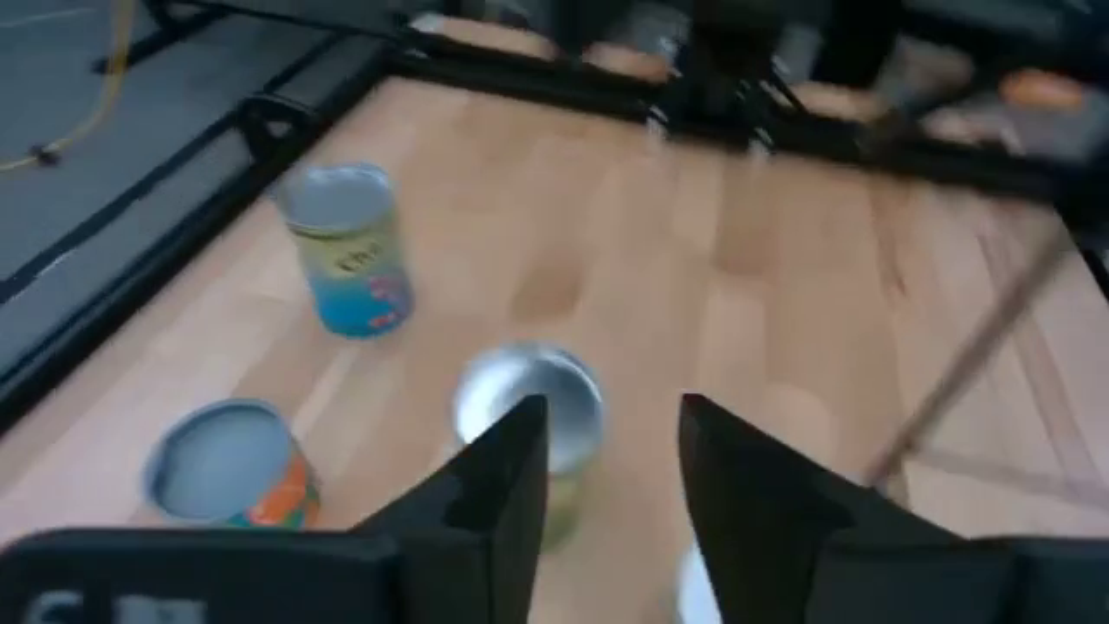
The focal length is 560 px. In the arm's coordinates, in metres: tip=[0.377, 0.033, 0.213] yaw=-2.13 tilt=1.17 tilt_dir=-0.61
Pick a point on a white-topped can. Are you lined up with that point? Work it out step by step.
White-topped can: pixel (565, 392)
Where the gripper would land if it went straight down: below the image
Offset right in the image ≈ 0.002 m
Offset up in the image ≈ 0.091 m
Image right, in the arm's axes = (cos(yaw), sin(yaw)) = (cos(-2.13), sin(-2.13)) = (-0.531, -0.848)
Image up, in the arm's axes = (-sin(yaw), cos(yaw)) = (0.848, -0.531)
Move = offset right * image right + offset up * image up = 0.002 * (-0.531, -0.848) + 0.091 * (0.848, -0.531) = (0.076, -0.050) m
Goal = tip + move = (0.377, 0.033) + (0.076, -0.050) = (0.453, -0.017) m
Distance to move = sqrt(0.076^2 + (-0.050)^2) = 0.091 m
Lined up (within 0.02 m)? 0.091 >= 0.02, so no
